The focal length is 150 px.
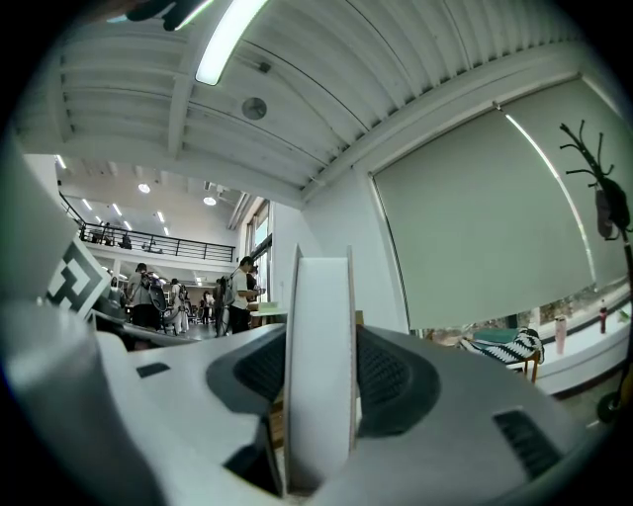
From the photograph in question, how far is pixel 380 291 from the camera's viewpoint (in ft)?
4.366

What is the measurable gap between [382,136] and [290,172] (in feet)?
4.385

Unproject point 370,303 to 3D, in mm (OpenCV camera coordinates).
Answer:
(480, 502, 1384)

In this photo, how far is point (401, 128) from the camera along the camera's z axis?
126.4 centimetres

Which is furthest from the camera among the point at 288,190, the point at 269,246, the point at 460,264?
the point at 269,246

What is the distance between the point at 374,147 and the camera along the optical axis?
1522mm

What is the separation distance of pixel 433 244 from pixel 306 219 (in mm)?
1838

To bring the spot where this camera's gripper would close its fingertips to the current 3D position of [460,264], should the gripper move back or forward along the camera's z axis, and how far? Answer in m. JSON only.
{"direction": "forward", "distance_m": 0.883}

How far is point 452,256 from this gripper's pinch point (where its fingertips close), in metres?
1.474

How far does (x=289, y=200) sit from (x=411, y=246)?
6.068ft

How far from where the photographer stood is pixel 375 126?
4.680 ft

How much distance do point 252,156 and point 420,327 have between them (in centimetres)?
272.5

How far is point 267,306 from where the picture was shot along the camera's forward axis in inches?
92.40

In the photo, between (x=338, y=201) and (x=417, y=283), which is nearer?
(x=417, y=283)

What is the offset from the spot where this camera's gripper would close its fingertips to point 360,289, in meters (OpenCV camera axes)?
(0.413, 0.324, 1.390)

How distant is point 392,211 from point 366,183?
0.448 meters

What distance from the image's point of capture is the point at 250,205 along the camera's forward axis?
5584 millimetres

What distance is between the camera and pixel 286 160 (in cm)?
184.4

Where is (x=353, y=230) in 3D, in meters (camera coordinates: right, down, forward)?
(0.369, -0.248, 1.674)

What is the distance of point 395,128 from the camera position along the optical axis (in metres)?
1.268

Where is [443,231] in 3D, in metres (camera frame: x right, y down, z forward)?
(1.098, -0.187, 1.123)

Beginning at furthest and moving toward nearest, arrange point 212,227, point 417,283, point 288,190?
1. point 212,227
2. point 288,190
3. point 417,283

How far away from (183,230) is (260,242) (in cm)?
403.7

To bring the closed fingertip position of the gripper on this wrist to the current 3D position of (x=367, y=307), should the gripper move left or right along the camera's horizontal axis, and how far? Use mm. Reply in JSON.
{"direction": "right", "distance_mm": 465}

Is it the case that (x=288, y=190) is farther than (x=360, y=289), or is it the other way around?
(x=288, y=190)

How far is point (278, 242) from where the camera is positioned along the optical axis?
10.222 ft
